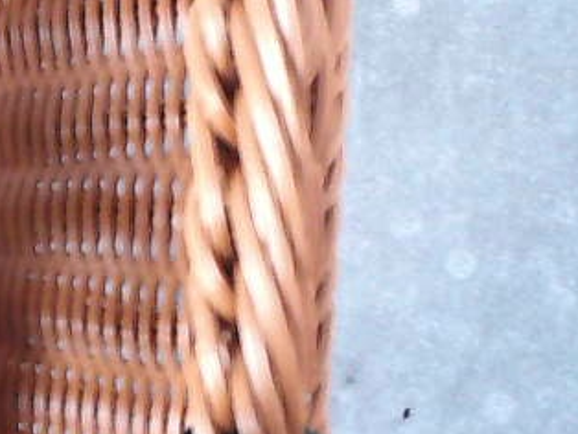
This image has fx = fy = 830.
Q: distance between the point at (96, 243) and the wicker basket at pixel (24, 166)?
0.031 meters.
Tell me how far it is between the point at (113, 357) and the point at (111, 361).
0.001 meters.
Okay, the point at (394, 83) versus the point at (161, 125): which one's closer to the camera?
The point at (161, 125).
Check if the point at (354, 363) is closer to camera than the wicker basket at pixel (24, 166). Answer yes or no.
No.
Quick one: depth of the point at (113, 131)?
0.178 meters.
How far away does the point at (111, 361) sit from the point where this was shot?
0.171 meters.
